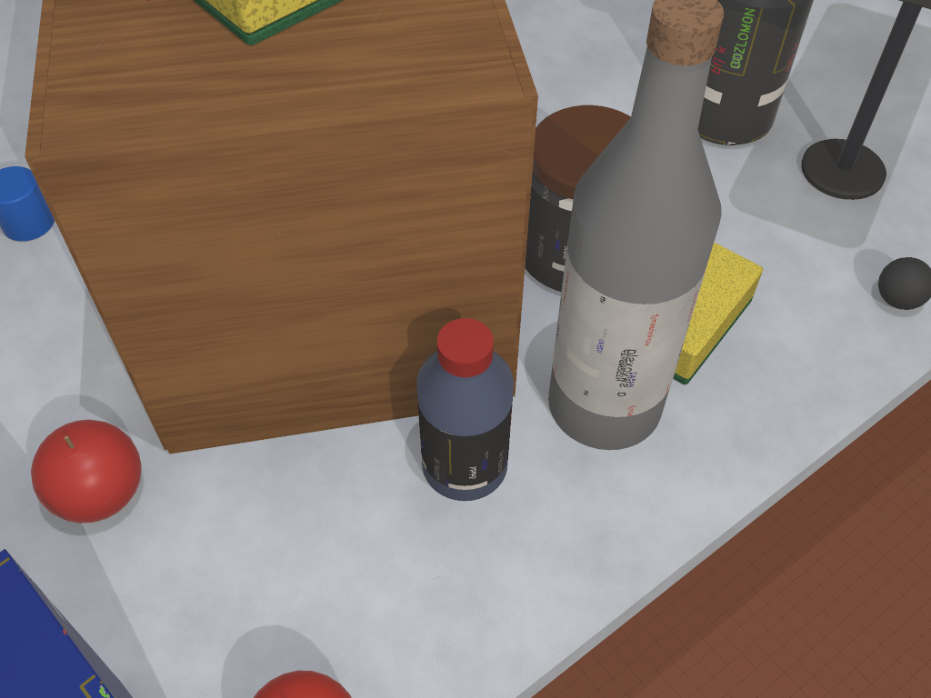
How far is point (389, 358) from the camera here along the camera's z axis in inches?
23.51

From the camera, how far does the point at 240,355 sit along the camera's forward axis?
569mm

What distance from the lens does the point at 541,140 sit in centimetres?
65.3

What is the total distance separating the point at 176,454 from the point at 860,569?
3.040 ft

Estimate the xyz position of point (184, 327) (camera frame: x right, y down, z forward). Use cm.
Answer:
(-15.3, -1.2, 54.0)

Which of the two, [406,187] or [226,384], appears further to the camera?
[226,384]

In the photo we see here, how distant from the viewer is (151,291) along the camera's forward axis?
20.16 inches

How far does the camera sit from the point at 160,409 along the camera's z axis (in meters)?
0.60

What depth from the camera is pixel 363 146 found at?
46.0 cm

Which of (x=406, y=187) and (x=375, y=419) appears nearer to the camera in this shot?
(x=406, y=187)

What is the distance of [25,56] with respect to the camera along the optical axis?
87.4cm

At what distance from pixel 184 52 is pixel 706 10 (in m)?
0.24

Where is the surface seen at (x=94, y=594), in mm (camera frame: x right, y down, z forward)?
(-218, 144, 580)

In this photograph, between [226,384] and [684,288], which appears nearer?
[684,288]

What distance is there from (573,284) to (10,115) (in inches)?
21.60

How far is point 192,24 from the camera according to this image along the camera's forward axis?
19.35 inches

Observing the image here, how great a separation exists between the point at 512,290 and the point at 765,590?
2.646 feet
